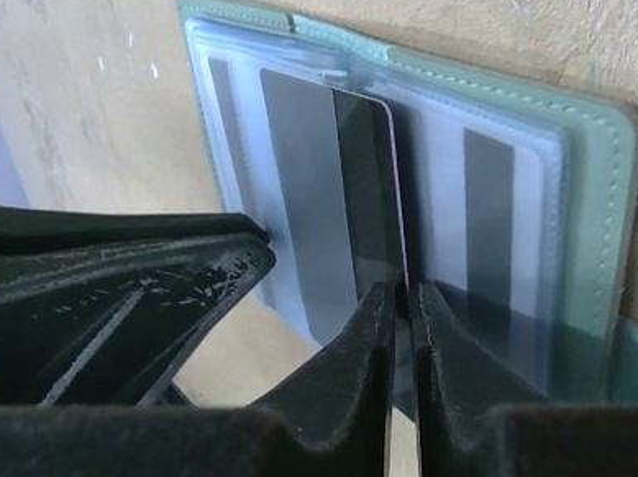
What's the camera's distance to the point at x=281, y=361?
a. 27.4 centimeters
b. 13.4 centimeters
a. 27.4 centimeters
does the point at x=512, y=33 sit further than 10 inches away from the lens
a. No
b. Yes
a. No
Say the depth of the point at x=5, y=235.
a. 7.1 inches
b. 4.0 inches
a. 7.1 inches
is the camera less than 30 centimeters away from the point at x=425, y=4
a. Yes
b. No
a. Yes
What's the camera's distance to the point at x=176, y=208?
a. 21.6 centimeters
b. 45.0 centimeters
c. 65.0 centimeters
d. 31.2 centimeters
d. 31.2 centimeters
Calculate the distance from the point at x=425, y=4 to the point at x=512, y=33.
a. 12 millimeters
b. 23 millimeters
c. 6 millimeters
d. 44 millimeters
b. 23 millimeters
